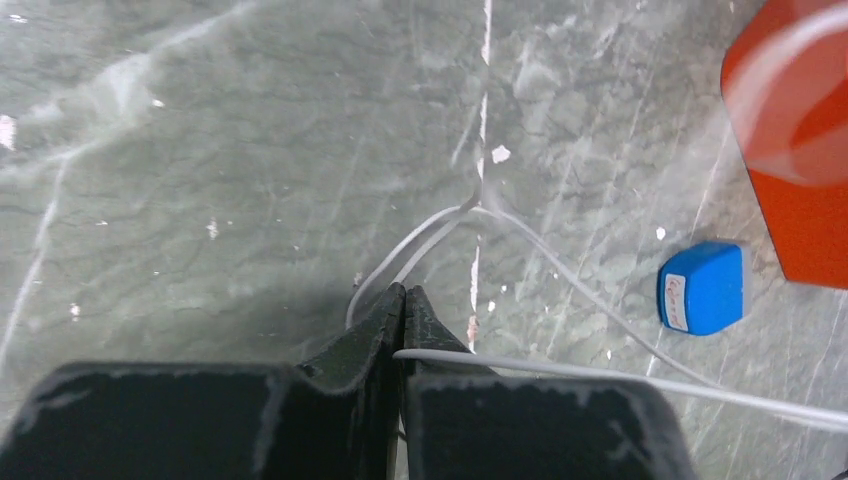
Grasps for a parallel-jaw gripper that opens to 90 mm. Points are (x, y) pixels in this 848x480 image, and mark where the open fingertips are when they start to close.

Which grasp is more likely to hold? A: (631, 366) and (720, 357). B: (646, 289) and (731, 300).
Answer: B

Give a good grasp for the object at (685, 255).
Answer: [[692, 226], [695, 339]]

